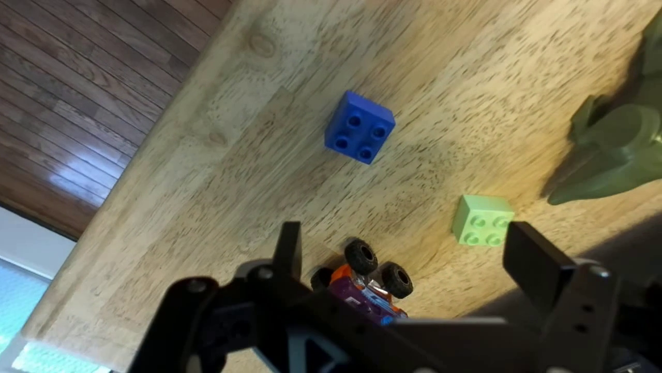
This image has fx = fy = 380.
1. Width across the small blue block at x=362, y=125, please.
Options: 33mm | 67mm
33mm
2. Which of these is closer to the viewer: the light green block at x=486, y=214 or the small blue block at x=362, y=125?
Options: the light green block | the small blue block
the small blue block
